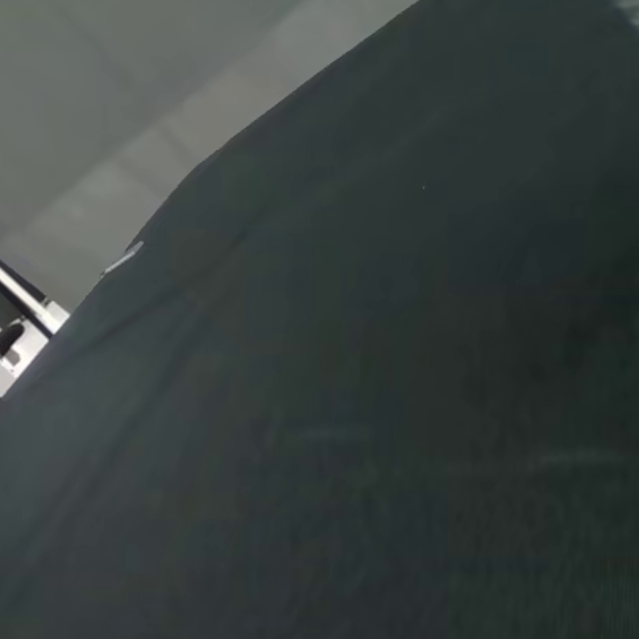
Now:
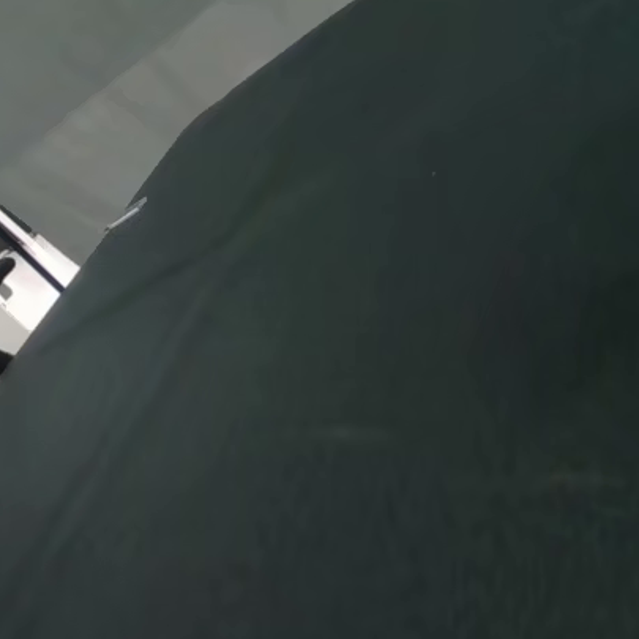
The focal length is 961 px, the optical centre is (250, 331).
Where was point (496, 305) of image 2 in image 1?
[486, 297]
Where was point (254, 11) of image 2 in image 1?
[262, 77]
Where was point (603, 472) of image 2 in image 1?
[598, 448]
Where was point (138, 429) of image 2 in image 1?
[115, 453]
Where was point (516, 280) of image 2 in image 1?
[507, 271]
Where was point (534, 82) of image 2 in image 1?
[528, 91]
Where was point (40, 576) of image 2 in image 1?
[3, 606]
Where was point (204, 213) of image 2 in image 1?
[197, 247]
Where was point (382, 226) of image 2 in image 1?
[372, 237]
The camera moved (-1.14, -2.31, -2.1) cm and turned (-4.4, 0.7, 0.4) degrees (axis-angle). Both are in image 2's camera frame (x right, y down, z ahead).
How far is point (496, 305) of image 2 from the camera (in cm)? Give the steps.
Match in image 1: (486, 297)
Lens distortion: small
With the camera's turn undone = (486, 297) rotated by (4.4, -0.7, -0.4) degrees = (474, 221)
Parallax in y = 221 - 305 = -84 px
Pixels from centre = 221 - 331 = -110 px
Depth = (focal length * move down - pixels from centre * move ahead) / parallax = (961 * (-2.31) - (-110) * (-2.1)) / (-84) = (-2219.91 - 231) / (-84) = -2450.91 / (-84) = 29.2 cm
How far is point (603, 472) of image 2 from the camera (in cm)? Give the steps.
Match in image 1: (598, 448)
Lens distortion: small
With the camera's turn undone = (598, 448) rotated by (4.4, -0.7, -0.4) degrees = (583, 371)
Parallax in y = 371 - 472 = -101 px
Pixels from centre = 371 - 331 = 40 px
Depth = (focal length * move down - pixels from centre * move ahead) / parallax = (961 * (-2.31) - 40 * (-2.1)) / (-101) = (-2219.91 - (-84)) / (-101) = -2135.91 / (-101) = 21.1 cm
